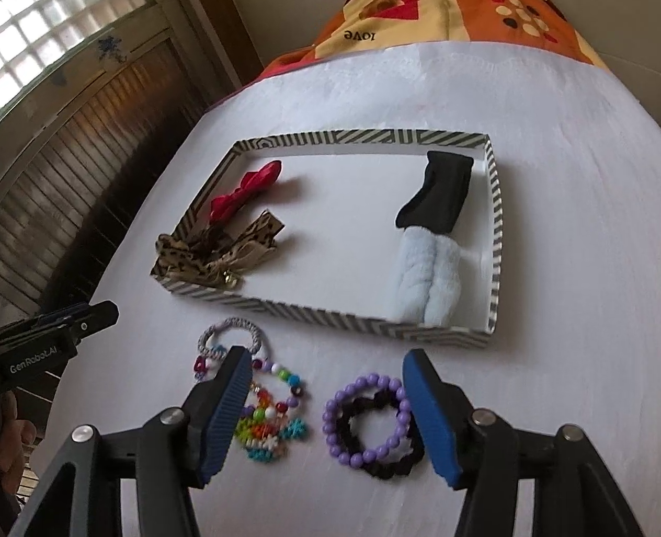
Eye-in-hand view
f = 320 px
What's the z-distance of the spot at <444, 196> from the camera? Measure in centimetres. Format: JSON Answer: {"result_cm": 26.4}
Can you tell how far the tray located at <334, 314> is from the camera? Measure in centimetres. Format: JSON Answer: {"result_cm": 23.0}
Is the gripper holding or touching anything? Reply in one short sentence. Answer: The gripper doesn't appear to be holding anything.
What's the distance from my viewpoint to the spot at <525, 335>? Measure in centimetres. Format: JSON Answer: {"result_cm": 21.4}
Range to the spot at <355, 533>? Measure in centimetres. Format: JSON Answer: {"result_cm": 16.7}
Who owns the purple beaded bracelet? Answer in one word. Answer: Unknown
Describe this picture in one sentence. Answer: An open gripper is over a white-covered surface with beaded bracelets on it, near a shallow box with striped edges that holds bows and folded cloth items.
